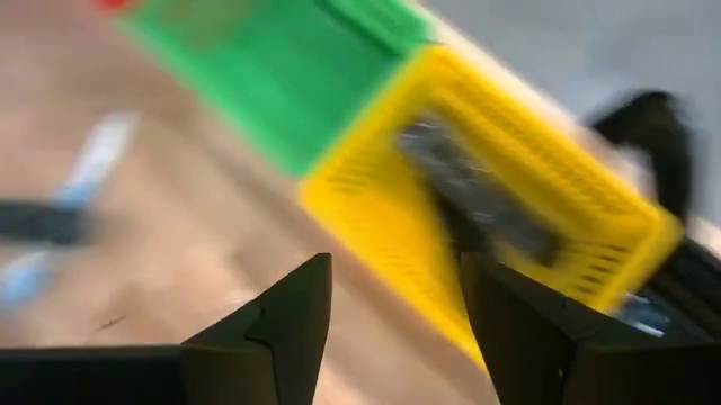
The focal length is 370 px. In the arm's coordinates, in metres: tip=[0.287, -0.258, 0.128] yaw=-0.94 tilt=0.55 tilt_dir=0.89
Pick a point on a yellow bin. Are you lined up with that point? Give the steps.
Yellow bin: pixel (364, 195)
Spot straight below the gripper: (415, 265)
Gap right in the picture: about -0.033 m
Gap up in the picture: about 0.046 m
Picture right, in the arm's axes = (cos(yaw), sin(yaw)) = (cos(-0.94), sin(-0.94)) = (0.590, -0.808)
Picture up, in the arm's axes = (-sin(yaw), cos(yaw)) = (0.808, 0.590)
Move = gap right * picture right + gap up * picture up = -0.033 * (0.590, -0.808) + 0.046 * (0.808, 0.590) = (0.018, 0.054) m
New position = tip + move = (0.287, -0.258) + (0.018, 0.054) = (0.305, -0.204) m
Length of the move = sqrt(0.018^2 + 0.054^2) = 0.057 m
Lined up (within 0.02 m)? 0.057 >= 0.02, so no
